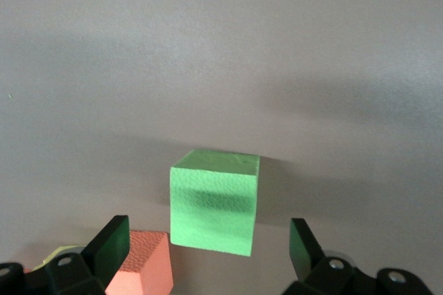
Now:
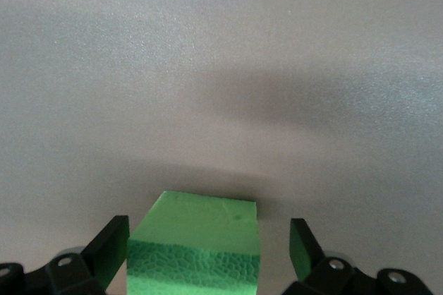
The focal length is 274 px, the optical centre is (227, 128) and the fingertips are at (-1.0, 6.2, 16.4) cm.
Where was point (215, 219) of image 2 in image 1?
[228, 162]
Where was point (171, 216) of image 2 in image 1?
[198, 160]
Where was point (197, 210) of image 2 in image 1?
[216, 158]
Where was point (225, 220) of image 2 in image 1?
[235, 163]
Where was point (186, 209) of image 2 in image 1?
[208, 157]
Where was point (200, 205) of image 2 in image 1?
[218, 156]
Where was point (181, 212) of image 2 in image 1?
[205, 158]
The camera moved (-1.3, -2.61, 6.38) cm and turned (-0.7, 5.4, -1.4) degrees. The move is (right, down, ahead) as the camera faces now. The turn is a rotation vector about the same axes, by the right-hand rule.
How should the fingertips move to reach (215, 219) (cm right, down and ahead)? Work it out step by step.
Same point in image 1: (228, 162)
Lens distortion: small
Corrected for the turn = (228, 162) rotated by (0.7, -5.4, 1.4) degrees = (201, 158)
Parallax in y = 158 − 219 = -61 px
Pixels from centre = 158 − 128 = 30 px
Depth = (focal length × move down − pixels from centre × move ahead) / parallax = (274 × (-2.61) − 30 × 6.38) / (-61) = (-715.14 − 191.4) / (-61) = -906.54 / (-61) = 14.9 cm
Right of the camera = (x − centre x) × depth / focal length = (215 − 227) × 14.9 / 274 = -0.7 cm
Down from the camera = (y − centre y) × depth / focal length = (219 − 128) × 14.9 / 274 = 4.9 cm
From the fingertips = (right, down, depth) − fingertips = (-0.7, 4.9, 14.9) − (-1.0, 6.2, 16.4) = (0.3, -1.3, -1.5) cm
If I closed now, would that point be between the fingertips? maybe
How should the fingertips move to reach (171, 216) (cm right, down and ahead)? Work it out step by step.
Same point in image 1: (198, 160)
Lens distortion: small
Corrected for the turn = (198, 160) rotated by (0.7, -5.4, 1.4) degrees = (171, 156)
Parallax in y = 156 − 216 = -60 px
Pixels from centre = 156 − 128 = 28 px
Depth = (focal length × move down − pixels from centre × move ahead) / parallax = (274 × (-2.61) − 28 × 6.38) / (-60) = (-715.14 − 178.64) / (-60) = -893.78 / (-60) = 14.9 cm
Right of the camera = (x − centre x) × depth / focal length = (171 − 227) × 14.9 / 274 = -3.0 cm
Down from the camera = (y − centre y) × depth / focal length = (216 − 128) × 14.9 / 274 = 4.8 cm
From the fingertips = (right, down, depth) − fingertips = (-3.0, 4.8, 14.9) − (-1.0, 6.2, 16.4) = (-2.0, -1.4, -1.5) cm
If I closed now, would that point be between the fingertips? maybe
